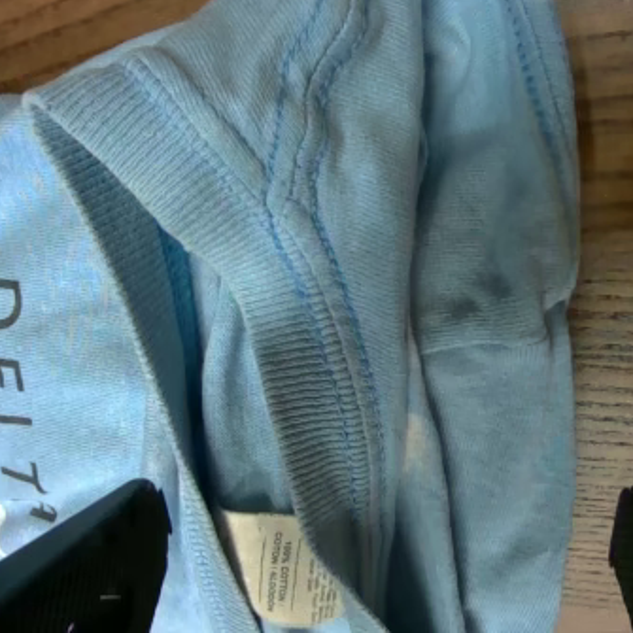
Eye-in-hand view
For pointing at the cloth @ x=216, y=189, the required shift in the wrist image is up.
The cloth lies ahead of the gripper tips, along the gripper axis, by 0.023 meters.
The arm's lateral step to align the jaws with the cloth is 0.027 meters to the left.
